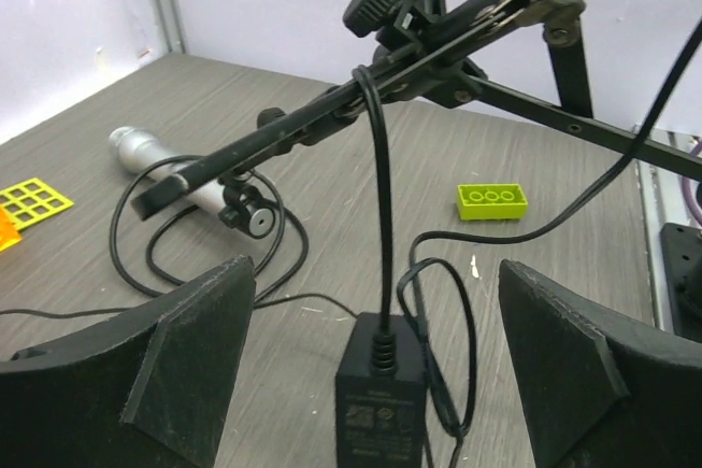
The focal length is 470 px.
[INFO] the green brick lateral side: Right
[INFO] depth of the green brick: 18 inches
